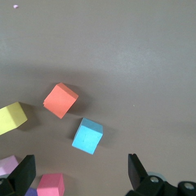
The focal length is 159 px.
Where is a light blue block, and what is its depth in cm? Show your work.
Position in the image: (87, 136)
Opposite edges: (82, 150), (94, 121)
Apparent size = sqrt((94 - 82)**2 + (150 - 121)**2) = 31 px
Physical size ~ 8.2 cm
Depth = focal length * physical size / apparent size = 159 * 8.2 / 31 = 42.1 cm
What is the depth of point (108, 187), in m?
0.481
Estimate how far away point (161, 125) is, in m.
0.436
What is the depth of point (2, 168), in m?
0.420
